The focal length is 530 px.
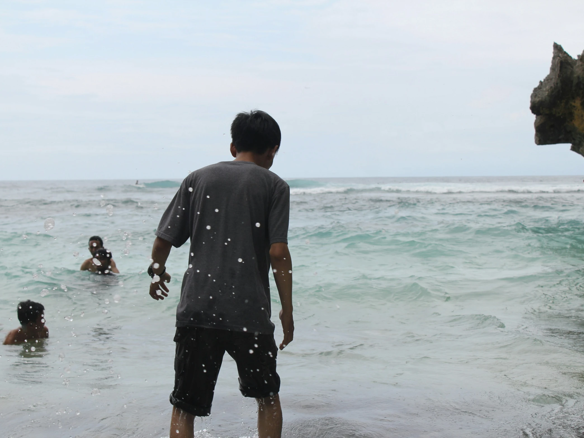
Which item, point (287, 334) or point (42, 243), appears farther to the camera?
point (42, 243)

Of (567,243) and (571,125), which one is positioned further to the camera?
(567,243)

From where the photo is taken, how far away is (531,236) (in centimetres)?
1496

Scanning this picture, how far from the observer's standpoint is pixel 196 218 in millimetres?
2563

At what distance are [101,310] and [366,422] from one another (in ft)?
17.7

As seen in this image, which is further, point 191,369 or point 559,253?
point 559,253

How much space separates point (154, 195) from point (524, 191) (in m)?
28.8

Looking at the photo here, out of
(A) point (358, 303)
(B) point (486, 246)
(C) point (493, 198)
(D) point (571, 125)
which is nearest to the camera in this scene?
(A) point (358, 303)

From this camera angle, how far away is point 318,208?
2706 centimetres

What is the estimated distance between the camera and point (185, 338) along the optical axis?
2498 millimetres

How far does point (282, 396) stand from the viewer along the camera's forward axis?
3955 millimetres

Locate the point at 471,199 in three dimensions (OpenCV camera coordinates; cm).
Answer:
(1148, -125, 3387)

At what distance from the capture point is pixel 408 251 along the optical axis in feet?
43.5

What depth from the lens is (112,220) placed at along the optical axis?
21.5 meters

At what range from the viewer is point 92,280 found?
9.40 meters

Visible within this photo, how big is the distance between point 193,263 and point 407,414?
77.6 inches

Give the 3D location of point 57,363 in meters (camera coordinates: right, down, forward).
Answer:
(-2.26, 1.40, 5.05)

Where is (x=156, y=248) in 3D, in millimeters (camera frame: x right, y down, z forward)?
(-673, 148, 2599)

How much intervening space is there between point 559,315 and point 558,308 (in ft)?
1.54

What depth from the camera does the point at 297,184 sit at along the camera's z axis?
172 ft

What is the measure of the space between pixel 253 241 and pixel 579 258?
1116cm

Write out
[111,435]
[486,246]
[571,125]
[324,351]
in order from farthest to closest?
1. [486,246]
2. [571,125]
3. [324,351]
4. [111,435]

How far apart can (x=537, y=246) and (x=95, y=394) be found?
1194 cm
